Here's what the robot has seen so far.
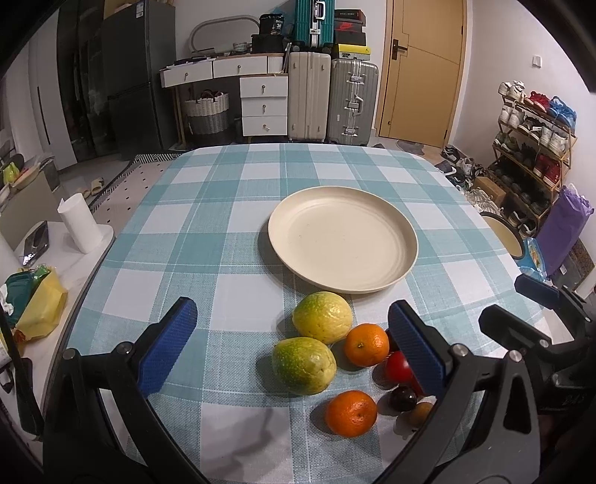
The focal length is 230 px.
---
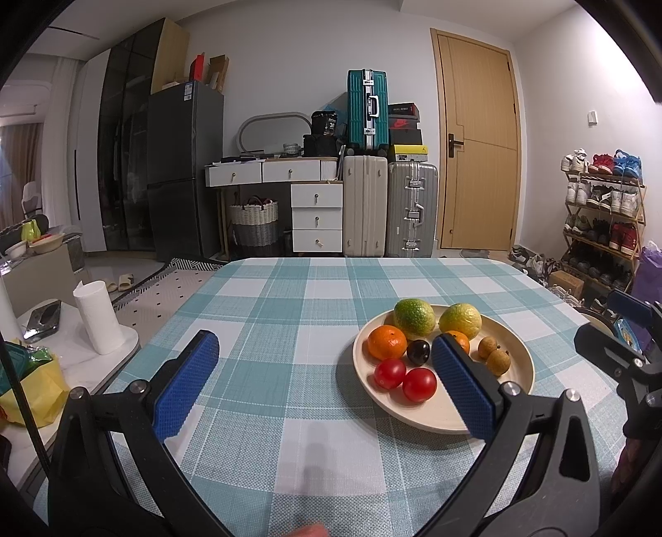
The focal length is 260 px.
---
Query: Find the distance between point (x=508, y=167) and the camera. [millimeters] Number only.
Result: 2264
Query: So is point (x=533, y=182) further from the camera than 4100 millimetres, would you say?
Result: No.
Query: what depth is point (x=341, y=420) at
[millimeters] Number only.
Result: 200
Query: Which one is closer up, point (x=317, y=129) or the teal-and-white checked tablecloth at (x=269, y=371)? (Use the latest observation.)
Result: teal-and-white checked tablecloth at (x=269, y=371)
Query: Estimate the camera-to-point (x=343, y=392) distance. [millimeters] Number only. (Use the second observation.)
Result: 236
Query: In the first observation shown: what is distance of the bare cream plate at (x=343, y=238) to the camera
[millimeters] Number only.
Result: 340
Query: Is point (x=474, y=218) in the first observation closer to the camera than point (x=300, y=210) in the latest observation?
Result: Yes.
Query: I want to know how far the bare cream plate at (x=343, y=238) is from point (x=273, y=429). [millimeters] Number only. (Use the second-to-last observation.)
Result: 272
